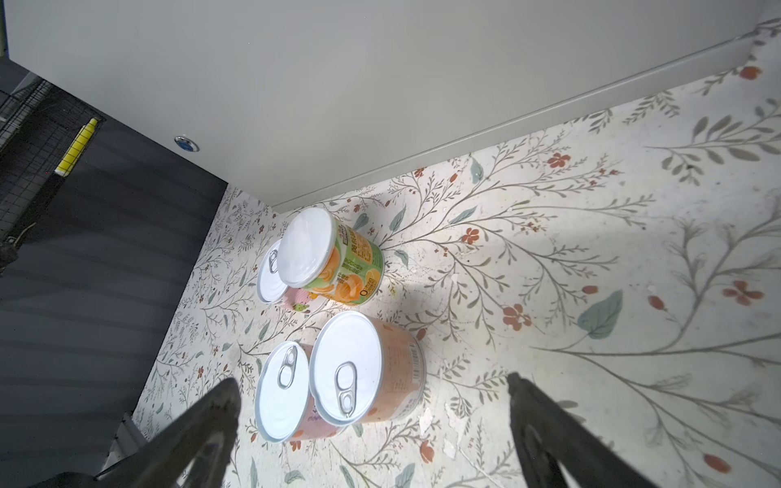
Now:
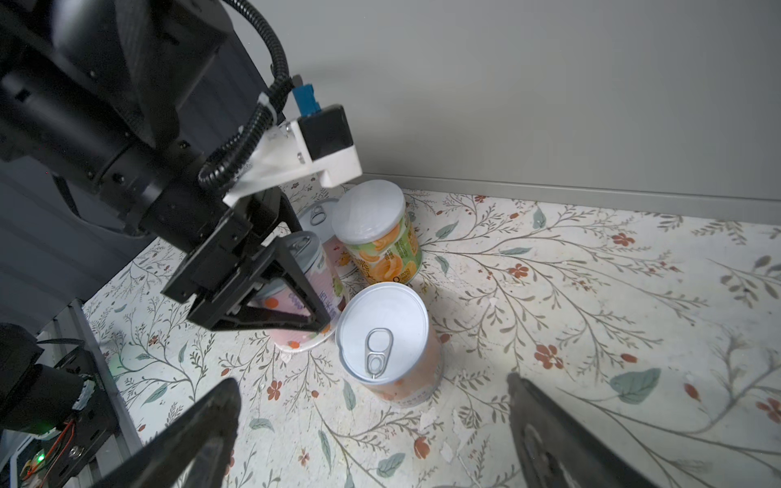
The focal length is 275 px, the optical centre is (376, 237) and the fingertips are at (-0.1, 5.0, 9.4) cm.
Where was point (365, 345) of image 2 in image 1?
[335, 386]
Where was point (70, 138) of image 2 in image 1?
out of view
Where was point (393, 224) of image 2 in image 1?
[329, 250]
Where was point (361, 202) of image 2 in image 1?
[296, 240]
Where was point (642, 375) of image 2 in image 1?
[605, 303]
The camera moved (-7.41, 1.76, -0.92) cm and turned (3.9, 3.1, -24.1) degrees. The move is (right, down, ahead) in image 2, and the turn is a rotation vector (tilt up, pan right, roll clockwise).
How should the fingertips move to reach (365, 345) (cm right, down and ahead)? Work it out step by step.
Same point in image 1: (335, 386)
Lens distortion: small
Corrected for the turn = (335, 386) rotated by (-3.9, -3.1, 24.1) degrees = (254, 378)
Parallax in x = 254 - 365 = -111 px
Pixels from centre = 254 - 376 = -122 px
Depth = (focal length * move right - pixels from centre * move ahead) / parallax = (275 * (-7.41) - (-122) * (-0.92)) / (-111) = (-2037.75 - 112.24) / (-111) = -2149.99 / (-111) = 19.4 cm
Right of the camera ≈ -0.8 cm
Down from the camera ≈ 7.2 cm
Offset = (right, down, depth) - fingertips = (-0.8, 7.2, 19.4) - (-0.1, 5.0, 9.4) = (-0.7, 2.2, 10.0) cm
Between the fingers? no
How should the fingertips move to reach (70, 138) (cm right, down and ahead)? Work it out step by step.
Same point in image 1: out of view, so can't triangulate
Estimated depth ≈ 13.7 cm
Right of the camera ≈ -15.3 cm
Down from the camera ≈ -4.7 cm
Offset = (right, down, depth) - fingertips = (-15.3, -4.7, 13.7) - (-0.1, 5.0, 9.4) = (-15.2, -9.7, 4.3) cm
Between the fingers? no
